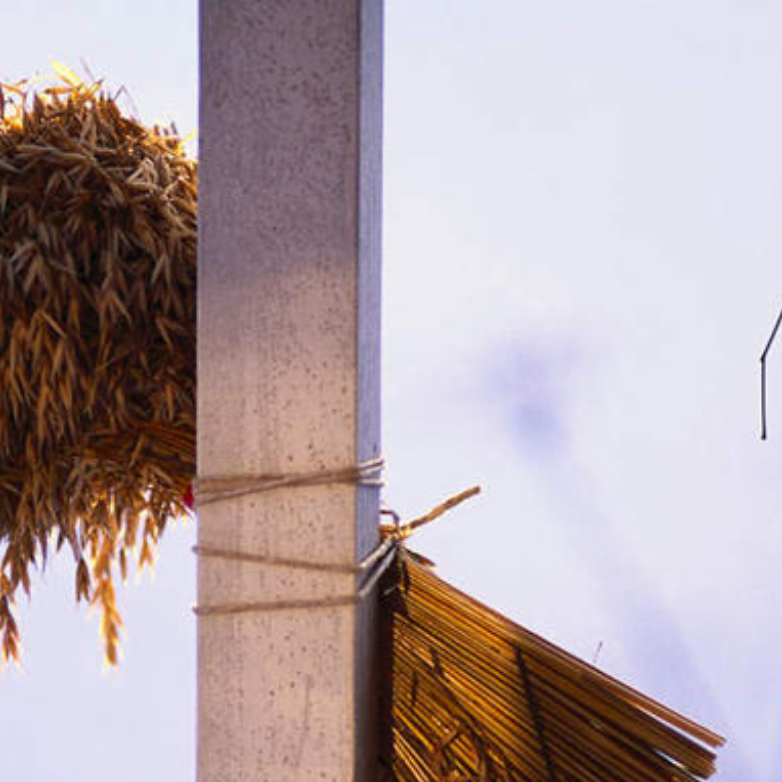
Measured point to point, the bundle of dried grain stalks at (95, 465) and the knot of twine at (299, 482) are 13 centimetres apart.
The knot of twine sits 108 centimetres from the camera.
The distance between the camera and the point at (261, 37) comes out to 108 centimetres.
